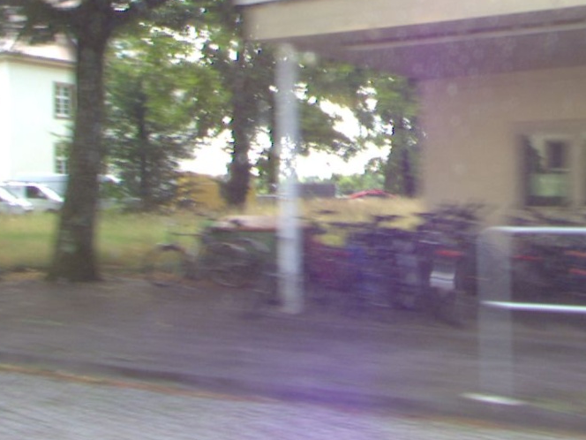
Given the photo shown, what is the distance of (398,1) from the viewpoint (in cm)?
879

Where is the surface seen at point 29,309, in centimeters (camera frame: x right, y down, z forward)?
(-317, 105, 1102)

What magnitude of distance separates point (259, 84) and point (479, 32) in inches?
1259

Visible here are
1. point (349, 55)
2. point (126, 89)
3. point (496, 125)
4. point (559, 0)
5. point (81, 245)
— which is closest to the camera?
point (559, 0)

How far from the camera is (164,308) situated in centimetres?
1061

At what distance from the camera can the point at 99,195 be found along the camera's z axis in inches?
555

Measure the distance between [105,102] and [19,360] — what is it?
6.25 metres

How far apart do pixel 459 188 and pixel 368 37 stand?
3.86 m

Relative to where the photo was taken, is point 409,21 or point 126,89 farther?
point 126,89

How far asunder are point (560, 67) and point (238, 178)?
1280 inches

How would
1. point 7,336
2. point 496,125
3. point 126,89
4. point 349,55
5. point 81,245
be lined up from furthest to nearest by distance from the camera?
1. point 126,89
2. point 81,245
3. point 496,125
4. point 349,55
5. point 7,336

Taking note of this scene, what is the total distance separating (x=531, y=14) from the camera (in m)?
8.30

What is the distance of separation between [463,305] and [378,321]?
915 millimetres

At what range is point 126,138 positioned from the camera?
41581mm

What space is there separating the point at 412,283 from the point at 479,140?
3.44 m

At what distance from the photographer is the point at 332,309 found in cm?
997

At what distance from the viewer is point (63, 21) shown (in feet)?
43.6

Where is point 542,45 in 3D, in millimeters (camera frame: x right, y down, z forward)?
(2993, -2013, 10080)

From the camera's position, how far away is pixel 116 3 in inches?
559

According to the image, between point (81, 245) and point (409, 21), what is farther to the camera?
point (81, 245)

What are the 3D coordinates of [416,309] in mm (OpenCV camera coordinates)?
(1442, 988, 9859)

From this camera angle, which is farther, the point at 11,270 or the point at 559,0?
the point at 11,270

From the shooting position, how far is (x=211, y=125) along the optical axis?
41039 mm
